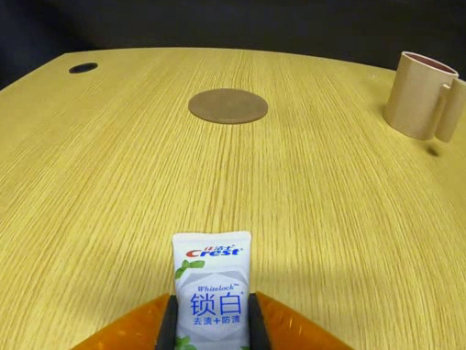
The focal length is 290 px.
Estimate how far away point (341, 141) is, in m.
0.300
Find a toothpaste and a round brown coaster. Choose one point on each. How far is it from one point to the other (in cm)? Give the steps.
Toothpaste: pixel (211, 341), depth ≈ 11.1 cm
Round brown coaster: pixel (227, 107), depth ≈ 34.9 cm
Offset across the image ≈ 18.5 cm
Depth offset = 34.9 - 11.1 = 23.8 cm
Straight-line distance = √(offset across the image² + depth offset²) = √(18.5² + 23.8²) = 30.1 cm
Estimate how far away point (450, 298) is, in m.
0.150
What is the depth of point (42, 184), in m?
0.231
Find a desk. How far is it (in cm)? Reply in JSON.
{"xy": [46, 212], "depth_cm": 20.6}
